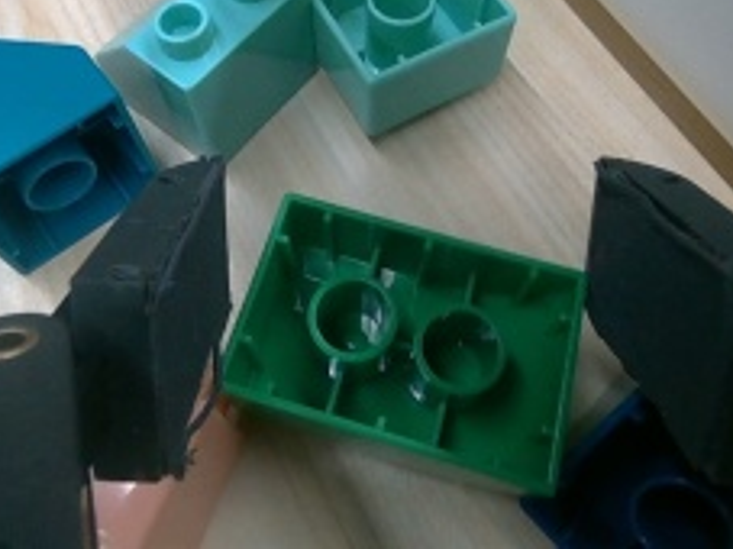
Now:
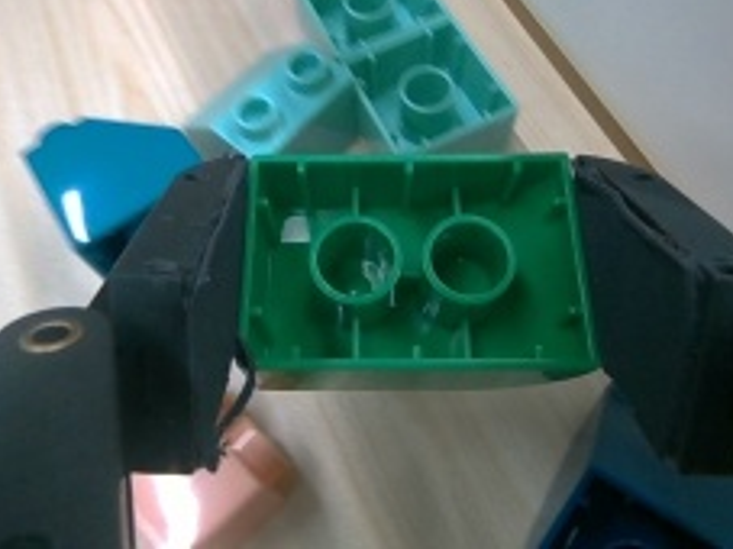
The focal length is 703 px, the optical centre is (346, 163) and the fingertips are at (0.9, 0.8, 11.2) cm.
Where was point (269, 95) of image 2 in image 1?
[199, 1]
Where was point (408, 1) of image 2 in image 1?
out of view
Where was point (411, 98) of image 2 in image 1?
[381, 9]
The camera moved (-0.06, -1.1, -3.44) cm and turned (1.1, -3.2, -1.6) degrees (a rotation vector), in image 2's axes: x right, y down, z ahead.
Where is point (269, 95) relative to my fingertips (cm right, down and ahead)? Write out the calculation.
Same point in image 1: (199, 1)
Lens distortion: small
Corrected for the turn = (199, 1) rotated by (-1.1, 3.2, 1.6) degrees = (244, 13)
Parallax in y = 13 - 95 = -82 px
Pixels from centre = 13 - 163 = -150 px
Depth = (focal length × move down - pixels from centre × move ahead) / parallax = (703 × (-1.1) - (-150) × (-3.44)) / (-82) = (-773.3 - 516) / (-82) = -1289.3 / (-82) = 15.7 cm
Right of the camera = (x - centre x) × depth / focal length = (269 - 346) × 15.7 / 703 = -1.7 cm
Down from the camera = (y - centre y) × depth / focal length = (95 - 163) × 15.7 / 703 = -1.5 cm
From the fingertips = (right, down, depth) - fingertips = (-1.7, -1.5, 15.7) - (0.9, 0.8, 11.2) = (-2.6, -2.3, 4.5) cm
Would the fingertips close on that exact spot? no
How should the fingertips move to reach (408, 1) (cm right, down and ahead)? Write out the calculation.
Same point in image 1: out of view, so can't triangulate
Depth ≈ 18.9 cm
Right of the camera = (x - centre x) × depth / focal length = (408 - 346) × 18.9 / 703 = 1.7 cm
Down from the camera = (y - centre y) × depth / focal length = (1 - 163) × 18.9 / 703 = -4.4 cm
From the fingertips = (right, down, depth) - fingertips = (1.7, -4.4, 18.9) - (0.9, 0.8, 11.2) = (0.8, -5.2, 7.7) cm
Would the fingertips close on that exact spot? no
